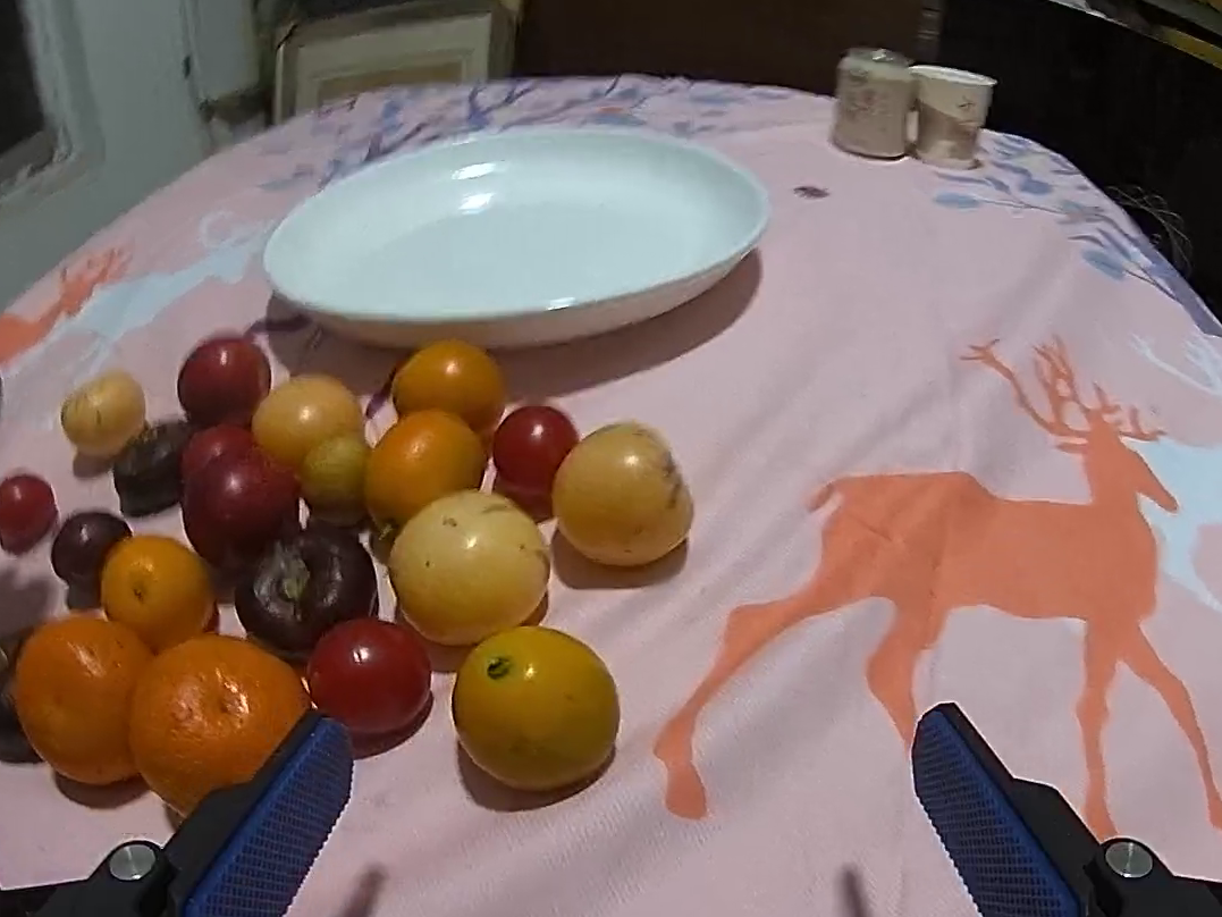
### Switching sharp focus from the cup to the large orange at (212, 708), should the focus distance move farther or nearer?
nearer

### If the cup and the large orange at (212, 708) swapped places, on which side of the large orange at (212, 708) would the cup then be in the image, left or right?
left

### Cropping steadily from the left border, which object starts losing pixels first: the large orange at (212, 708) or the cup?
the large orange

